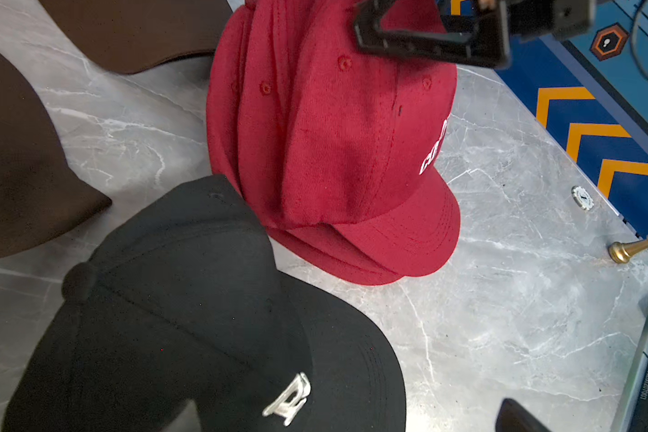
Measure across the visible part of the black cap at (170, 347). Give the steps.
Physical size: about 21.1 cm
Edges: (36, 348), (390, 347)
Size in the image = sqrt((390 - 36)^2 + (348 - 347)^2) = 354 px
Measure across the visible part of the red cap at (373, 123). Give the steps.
Physical size: about 9.8 cm
Edges: (290, 114), (444, 131)
Size in the image = sqrt((444 - 290)^2 + (131 - 114)^2) = 155 px
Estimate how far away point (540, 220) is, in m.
0.418
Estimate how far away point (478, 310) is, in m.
0.321
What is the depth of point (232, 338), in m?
0.138
